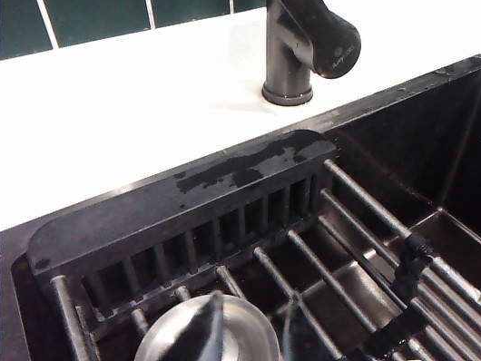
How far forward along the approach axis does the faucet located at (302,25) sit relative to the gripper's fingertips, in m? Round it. Roughly 0.22 metres.
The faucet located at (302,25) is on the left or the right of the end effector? Right.
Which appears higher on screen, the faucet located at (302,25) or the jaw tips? The faucet located at (302,25).
